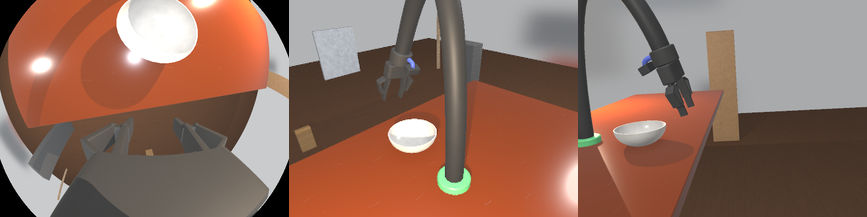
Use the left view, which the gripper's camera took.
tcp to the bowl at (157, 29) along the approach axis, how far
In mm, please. 55 millimetres.
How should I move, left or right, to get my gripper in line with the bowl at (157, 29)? Right.
